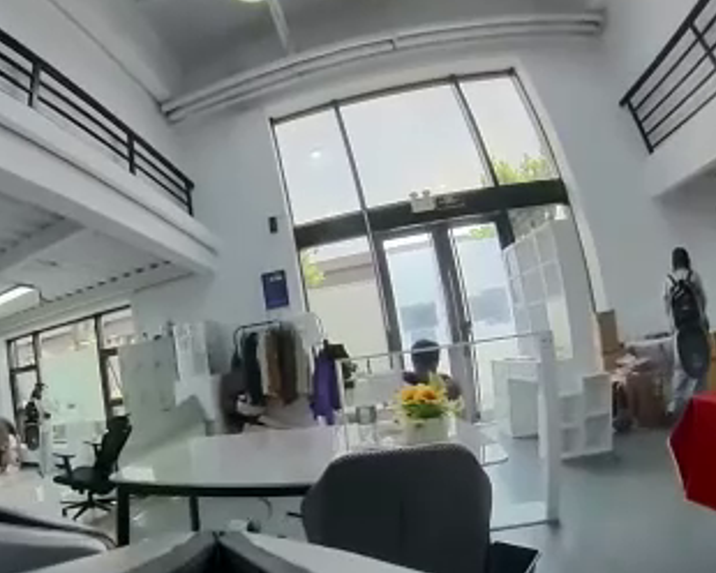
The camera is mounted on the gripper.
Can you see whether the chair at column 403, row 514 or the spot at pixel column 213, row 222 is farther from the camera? the spot at pixel column 213, row 222
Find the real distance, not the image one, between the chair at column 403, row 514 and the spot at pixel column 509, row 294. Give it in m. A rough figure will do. 4.22 meters
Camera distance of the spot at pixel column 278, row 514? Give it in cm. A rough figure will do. 201 centimeters
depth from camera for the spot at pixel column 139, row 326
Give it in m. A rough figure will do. 4.09 meters
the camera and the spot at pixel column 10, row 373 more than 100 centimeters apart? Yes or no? yes
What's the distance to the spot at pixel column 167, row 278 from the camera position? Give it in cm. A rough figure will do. 421 centimeters
